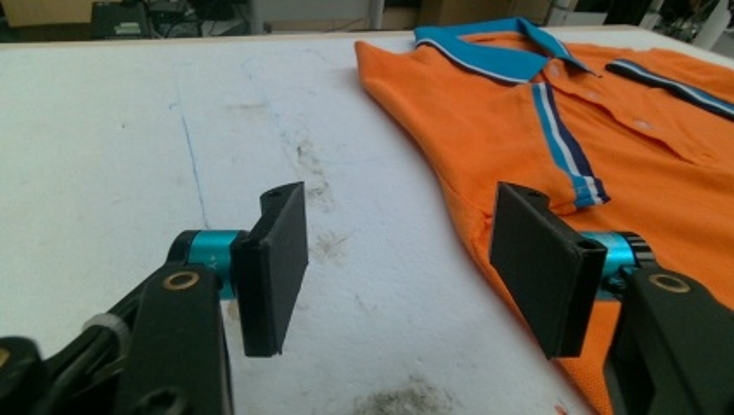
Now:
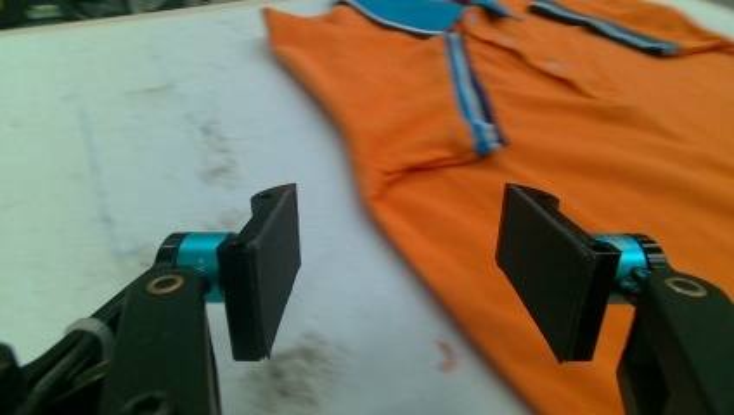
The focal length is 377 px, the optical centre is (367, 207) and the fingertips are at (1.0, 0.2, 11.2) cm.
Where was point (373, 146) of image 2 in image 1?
[470, 185]
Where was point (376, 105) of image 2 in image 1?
[468, 145]
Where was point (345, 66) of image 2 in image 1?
[434, 104]
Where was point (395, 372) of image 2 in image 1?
out of view
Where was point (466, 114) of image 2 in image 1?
[561, 165]
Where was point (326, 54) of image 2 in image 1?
[415, 90]
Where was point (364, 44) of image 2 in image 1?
[451, 84]
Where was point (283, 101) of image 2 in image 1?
[373, 130]
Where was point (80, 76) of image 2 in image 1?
[182, 87]
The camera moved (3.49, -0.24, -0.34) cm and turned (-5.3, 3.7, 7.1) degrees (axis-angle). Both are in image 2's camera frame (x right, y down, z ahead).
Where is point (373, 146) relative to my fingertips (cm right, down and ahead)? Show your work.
Match in image 1: (470, 185)
Lens distortion: small
Corrected for the turn = (470, 185) rotated by (5.3, -3.7, -7.1) degrees = (440, 139)
Parallax in x = 440 - 373 = 67 px
Pixels from centre = 440 - 367 = 73 px
Depth = (focal length · move right - pixels from centre · move ahead) / parallax = (377 · 3.49 - 73 · (-0.34)) / 67 = (1315.73 - (-24.82)) / 67 = 1340.55 / 67 = 20.0 cm
Right of the camera = (x - centre x) · depth / focal length = (373 - 367) · 20.0 / 377 = 0.3 cm
Down from the camera = (y - centre y) · depth / focal length = (146 - 207) · 20.0 / 377 = -3.2 cm
From the fingertips = (right, down, depth) - fingertips = (0.3, -3.2, 20.0) - (1.0, 0.2, 11.2) = (-0.7, -3.4, 8.8) cm
Would closing now pinch that exact spot? no
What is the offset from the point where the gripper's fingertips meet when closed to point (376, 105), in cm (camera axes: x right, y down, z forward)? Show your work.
Match in image 1: (468, 145)
Lens distortion: small
Corrected for the turn = (468, 145) rotated by (5.3, -3.7, -7.1) degrees = (434, 99)
Parallax in x = 434 - 376 = 58 px
Pixels from centre = 434 - 367 = 67 px
Depth = (focal length · move right - pixels from centre · move ahead) / parallax = (377 · 3.49 - 67 · (-0.34)) / 58 = (1315.73 - (-22.78)) / 58 = 1338.51 / 58 = 23.1 cm
Right of the camera = (x - centre x) · depth / focal length = (376 - 367) · 23.1 / 377 = 0.6 cm
Down from the camera = (y - centre y) · depth / focal length = (105 - 207) · 23.1 / 377 = -6.2 cm
From the fingertips = (right, down, depth) - fingertips = (0.6, -6.2, 23.1) - (1.0, 0.2, 11.2) = (-0.4, -6.4, 11.9) cm
Would closing now pinch that exact spot? no
